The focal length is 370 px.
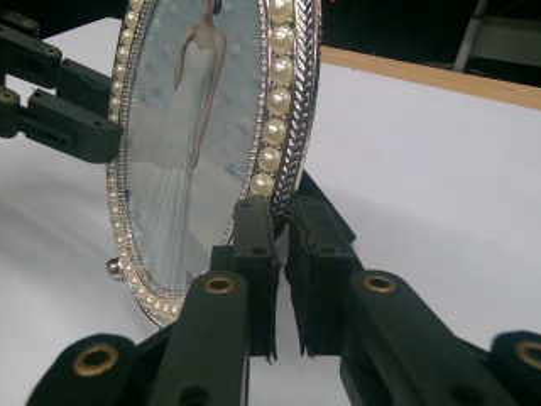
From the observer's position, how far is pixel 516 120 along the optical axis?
13.16 inches

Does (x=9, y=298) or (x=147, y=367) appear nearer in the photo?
(x=147, y=367)

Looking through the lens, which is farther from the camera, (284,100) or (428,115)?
(428,115)

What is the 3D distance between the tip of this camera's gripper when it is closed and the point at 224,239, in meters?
0.03

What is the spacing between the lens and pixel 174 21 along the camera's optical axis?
0.16 meters

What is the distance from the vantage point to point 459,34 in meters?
1.46

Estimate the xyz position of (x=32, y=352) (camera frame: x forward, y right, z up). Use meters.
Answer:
(0.169, -0.115, -0.072)

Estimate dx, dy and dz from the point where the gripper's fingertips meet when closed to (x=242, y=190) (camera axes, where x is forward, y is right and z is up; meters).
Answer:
(0.007, -0.011, 0.011)

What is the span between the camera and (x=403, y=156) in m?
0.29

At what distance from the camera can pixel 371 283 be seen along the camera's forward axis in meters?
0.07

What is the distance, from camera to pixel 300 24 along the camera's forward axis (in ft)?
0.32

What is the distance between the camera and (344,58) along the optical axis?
466mm

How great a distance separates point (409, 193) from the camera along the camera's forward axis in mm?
259

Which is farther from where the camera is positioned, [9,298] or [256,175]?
[9,298]

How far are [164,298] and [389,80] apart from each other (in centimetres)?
33.1

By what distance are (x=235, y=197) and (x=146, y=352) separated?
2.87 inches

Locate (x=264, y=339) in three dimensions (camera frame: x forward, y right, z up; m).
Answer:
(0.077, -0.001, -0.029)

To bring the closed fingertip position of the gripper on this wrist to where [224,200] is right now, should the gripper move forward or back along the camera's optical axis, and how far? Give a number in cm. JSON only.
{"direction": "forward", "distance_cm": 2.2}

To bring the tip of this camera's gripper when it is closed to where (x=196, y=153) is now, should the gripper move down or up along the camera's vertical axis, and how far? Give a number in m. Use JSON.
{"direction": "up", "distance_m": 0.027}

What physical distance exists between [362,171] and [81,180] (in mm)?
208

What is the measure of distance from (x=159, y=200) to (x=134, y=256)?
0.03 m

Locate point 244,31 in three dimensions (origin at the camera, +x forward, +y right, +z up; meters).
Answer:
(0.115, -0.008, 0.054)

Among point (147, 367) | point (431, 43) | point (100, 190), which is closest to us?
point (147, 367)

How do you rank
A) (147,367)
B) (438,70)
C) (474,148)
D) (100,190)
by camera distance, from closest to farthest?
(147,367) → (100,190) → (474,148) → (438,70)

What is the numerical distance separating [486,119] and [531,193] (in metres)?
0.10

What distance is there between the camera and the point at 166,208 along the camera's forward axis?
0.547 ft

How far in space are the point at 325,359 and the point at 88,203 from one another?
7.18 inches
